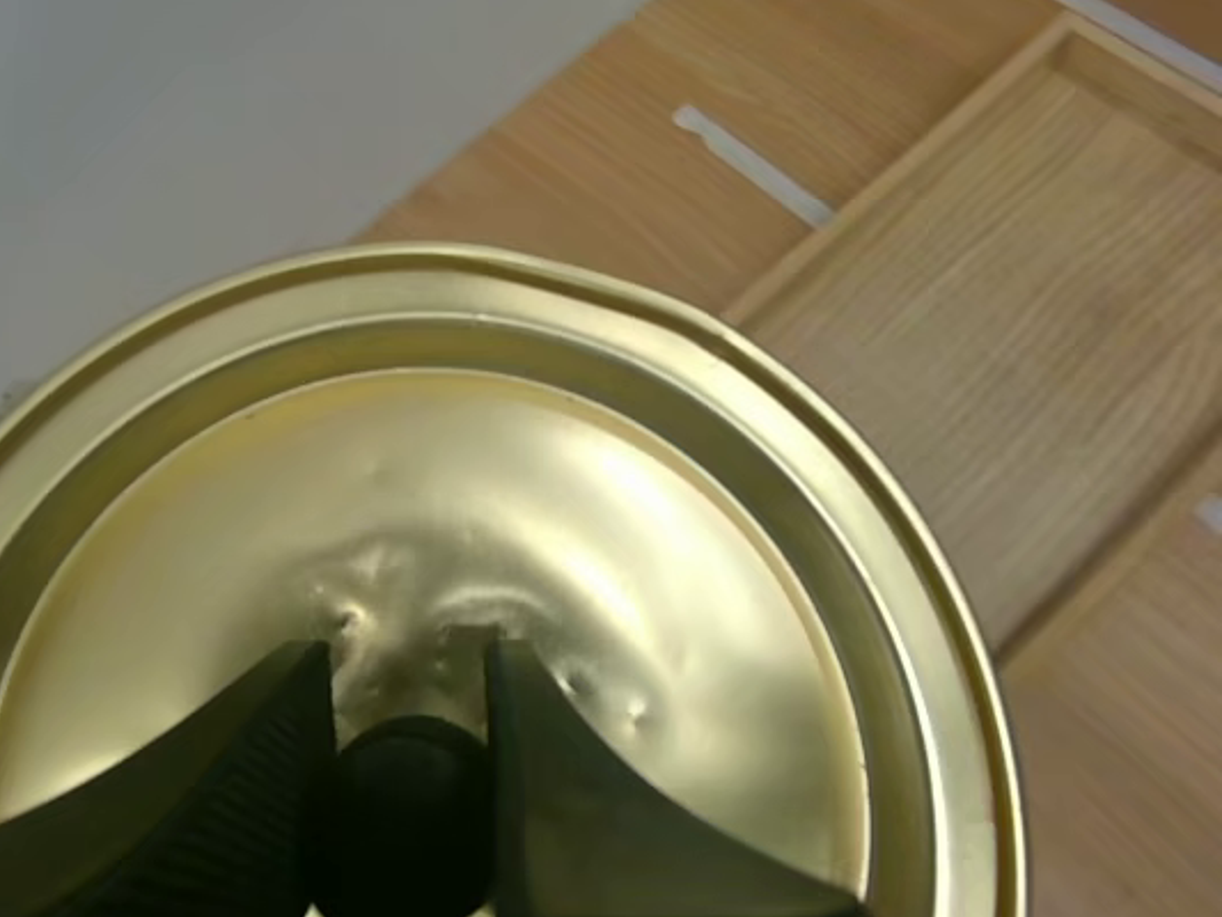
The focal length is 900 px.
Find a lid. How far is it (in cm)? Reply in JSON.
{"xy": [379, 450], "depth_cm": 14.1}
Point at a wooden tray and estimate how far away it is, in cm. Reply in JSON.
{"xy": [1005, 308], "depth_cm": 34.0}
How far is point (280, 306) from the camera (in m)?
0.14
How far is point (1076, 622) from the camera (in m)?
0.30
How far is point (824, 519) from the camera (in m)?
0.13
